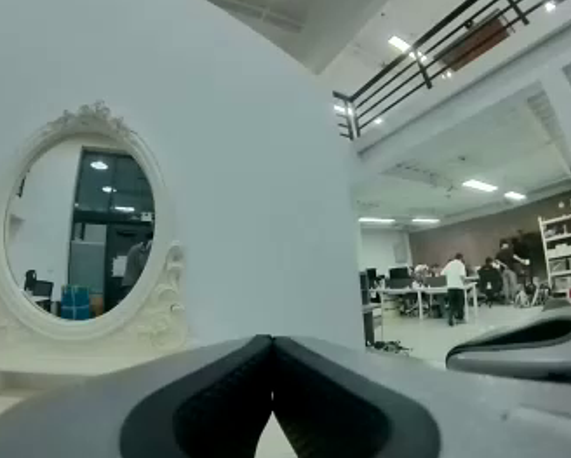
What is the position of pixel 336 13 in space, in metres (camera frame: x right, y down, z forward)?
(0.950, -3.758, 3.724)

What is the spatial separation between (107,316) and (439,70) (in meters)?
3.869

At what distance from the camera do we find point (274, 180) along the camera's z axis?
1.007 metres

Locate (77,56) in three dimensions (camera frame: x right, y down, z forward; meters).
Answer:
(-0.759, -0.623, 0.680)

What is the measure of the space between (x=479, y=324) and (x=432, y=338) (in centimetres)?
121.6

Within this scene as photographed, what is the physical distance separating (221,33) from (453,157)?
3.859 metres

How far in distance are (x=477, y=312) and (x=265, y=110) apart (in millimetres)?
6147

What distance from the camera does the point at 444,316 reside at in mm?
4970

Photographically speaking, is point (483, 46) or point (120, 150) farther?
point (483, 46)

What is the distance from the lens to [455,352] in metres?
0.157

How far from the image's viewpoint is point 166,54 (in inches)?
34.07

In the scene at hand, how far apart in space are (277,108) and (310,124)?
17.7 centimetres

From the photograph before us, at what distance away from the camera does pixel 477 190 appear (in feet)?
15.768

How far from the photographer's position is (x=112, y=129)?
2.268 feet

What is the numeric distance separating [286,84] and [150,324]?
1145 millimetres

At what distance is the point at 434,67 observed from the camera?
9.593 feet

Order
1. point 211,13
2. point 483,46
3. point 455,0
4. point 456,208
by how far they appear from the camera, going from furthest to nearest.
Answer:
point 456,208 > point 455,0 > point 483,46 > point 211,13

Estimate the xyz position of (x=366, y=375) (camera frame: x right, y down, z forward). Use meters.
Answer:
(0.025, 0.046, 0.076)

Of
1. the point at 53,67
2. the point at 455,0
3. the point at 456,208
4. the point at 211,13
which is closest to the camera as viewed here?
the point at 53,67

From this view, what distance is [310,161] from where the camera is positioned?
112.3 centimetres

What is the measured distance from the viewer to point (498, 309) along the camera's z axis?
16.034 feet

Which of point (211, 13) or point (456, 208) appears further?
point (456, 208)

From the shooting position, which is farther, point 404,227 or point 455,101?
point 404,227
